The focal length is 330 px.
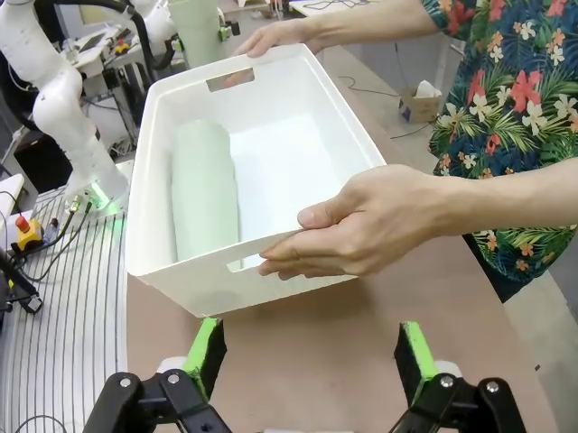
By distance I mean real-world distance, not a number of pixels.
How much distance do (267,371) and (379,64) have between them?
347.4 cm

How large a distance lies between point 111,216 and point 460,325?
87.6 centimetres

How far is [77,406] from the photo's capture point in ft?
1.636

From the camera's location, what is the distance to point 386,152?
0.695m

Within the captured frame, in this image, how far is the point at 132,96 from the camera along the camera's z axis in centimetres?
226.9

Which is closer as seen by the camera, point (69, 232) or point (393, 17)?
point (393, 17)

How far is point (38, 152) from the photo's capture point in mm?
1739

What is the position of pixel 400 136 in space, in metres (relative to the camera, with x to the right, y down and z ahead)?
(0.806, -0.668, 2.204)

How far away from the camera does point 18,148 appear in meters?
1.699

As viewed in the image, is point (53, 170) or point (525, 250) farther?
point (53, 170)

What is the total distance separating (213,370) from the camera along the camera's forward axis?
0.116 meters

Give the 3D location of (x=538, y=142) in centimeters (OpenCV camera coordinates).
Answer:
(37.6, -12.9, 37.5)

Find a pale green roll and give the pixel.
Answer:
[205, 193]

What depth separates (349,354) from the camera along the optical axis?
0.428m

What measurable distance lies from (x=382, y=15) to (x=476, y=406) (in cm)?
60.8

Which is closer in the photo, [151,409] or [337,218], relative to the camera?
[151,409]

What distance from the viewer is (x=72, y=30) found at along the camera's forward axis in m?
3.560

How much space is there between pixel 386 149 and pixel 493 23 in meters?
0.376

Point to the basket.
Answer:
(172,271)
